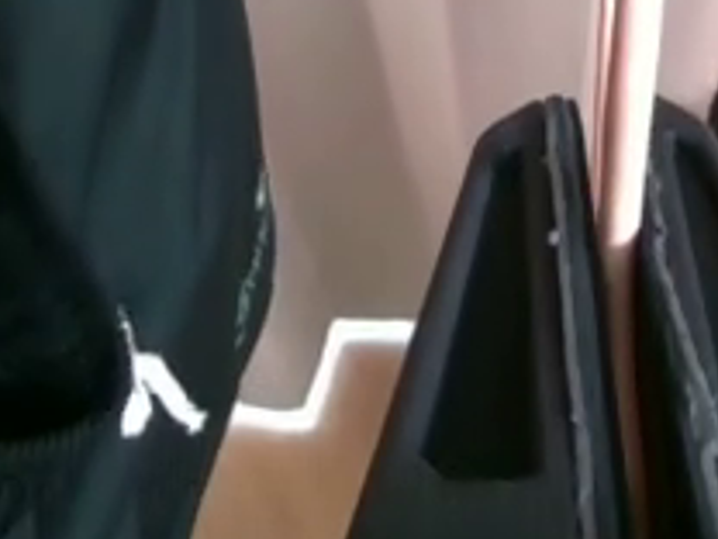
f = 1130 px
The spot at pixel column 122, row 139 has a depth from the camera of 40.2 cm.
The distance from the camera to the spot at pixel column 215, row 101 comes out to 46.3 cm.
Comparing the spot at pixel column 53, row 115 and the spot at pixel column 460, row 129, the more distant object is the spot at pixel column 460, row 129.
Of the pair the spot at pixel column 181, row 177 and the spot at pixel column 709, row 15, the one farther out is the spot at pixel column 709, row 15.
